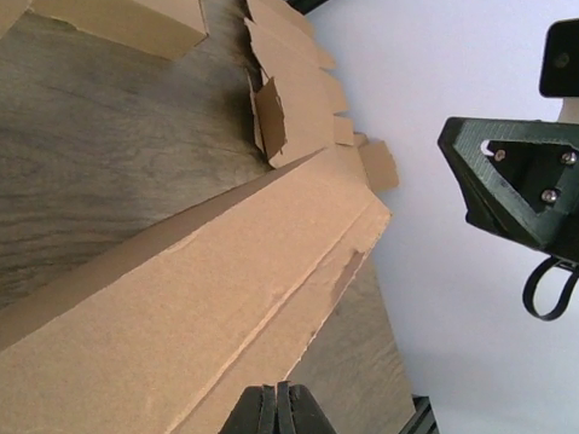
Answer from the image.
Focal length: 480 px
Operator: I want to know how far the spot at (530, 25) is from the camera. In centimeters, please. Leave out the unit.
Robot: 71.6
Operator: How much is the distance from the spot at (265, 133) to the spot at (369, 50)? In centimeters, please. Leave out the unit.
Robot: 37.3
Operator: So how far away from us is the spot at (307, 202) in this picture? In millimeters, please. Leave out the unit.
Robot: 253
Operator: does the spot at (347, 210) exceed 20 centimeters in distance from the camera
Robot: yes
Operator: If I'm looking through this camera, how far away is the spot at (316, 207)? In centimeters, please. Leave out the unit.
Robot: 25.6
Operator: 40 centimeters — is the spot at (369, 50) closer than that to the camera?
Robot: no
